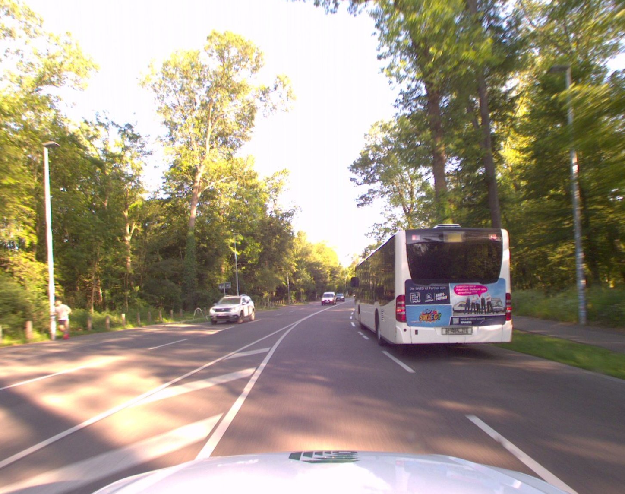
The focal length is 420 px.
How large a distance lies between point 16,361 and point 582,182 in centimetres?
1613

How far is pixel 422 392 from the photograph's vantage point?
626 centimetres

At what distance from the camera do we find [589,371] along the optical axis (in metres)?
7.38

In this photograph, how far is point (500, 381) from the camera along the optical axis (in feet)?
22.3

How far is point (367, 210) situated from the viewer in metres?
70.3

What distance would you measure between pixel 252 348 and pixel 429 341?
5911 millimetres

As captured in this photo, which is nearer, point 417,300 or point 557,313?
point 417,300

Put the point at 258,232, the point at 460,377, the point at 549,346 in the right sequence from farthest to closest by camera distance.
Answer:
the point at 258,232, the point at 549,346, the point at 460,377

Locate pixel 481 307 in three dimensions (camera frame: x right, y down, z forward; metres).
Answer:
(3.35, 1.20, 8.17)

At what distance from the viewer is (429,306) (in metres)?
8.18

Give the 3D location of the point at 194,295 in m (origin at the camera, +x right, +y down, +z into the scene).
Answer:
(-12.49, 5.14, 44.38)

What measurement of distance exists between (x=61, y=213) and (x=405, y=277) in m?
35.3

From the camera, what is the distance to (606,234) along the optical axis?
21414 millimetres

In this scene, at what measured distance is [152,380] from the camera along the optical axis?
7.82 meters

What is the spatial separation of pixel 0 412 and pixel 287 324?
1692 centimetres

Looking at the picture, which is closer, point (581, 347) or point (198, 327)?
point (581, 347)

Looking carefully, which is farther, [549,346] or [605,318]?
[605,318]

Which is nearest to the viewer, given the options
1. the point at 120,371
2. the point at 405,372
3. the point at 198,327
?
the point at 405,372

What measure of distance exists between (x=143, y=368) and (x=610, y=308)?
13.5 meters

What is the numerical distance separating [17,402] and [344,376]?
5.34 meters

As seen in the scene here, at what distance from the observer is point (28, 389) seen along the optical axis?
7240mm

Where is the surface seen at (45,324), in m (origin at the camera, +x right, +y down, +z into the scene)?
(-13.23, 3.85, 20.61)

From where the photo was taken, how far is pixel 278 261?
6628cm
